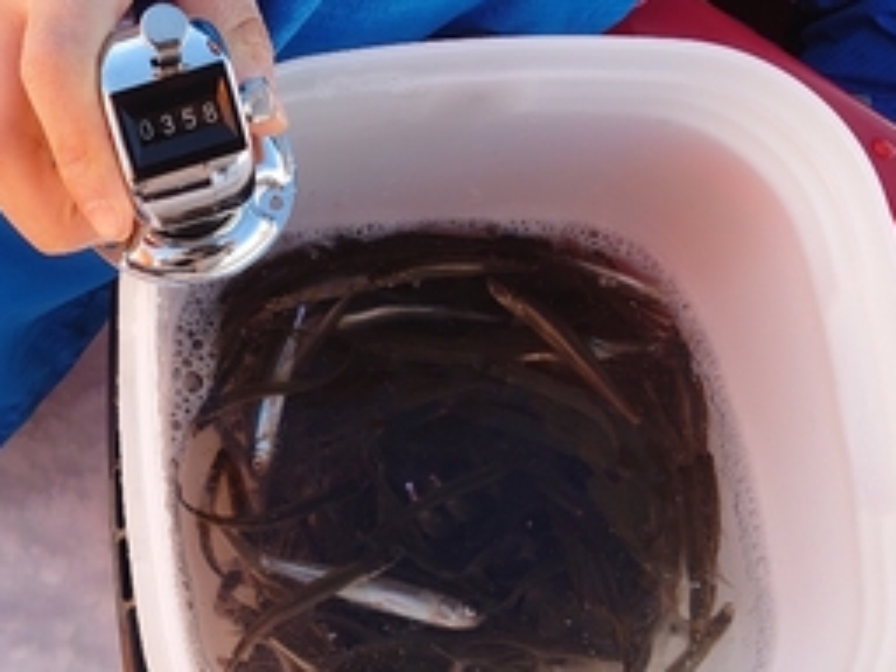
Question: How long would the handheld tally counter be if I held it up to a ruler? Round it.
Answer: Approx. 6 centimetres

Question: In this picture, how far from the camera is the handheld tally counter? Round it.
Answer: Approx. 40 centimetres

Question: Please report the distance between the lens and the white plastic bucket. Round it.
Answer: Approx. 56 centimetres

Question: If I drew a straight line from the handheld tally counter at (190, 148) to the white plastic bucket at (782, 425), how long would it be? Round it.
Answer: Approx. 25 centimetres

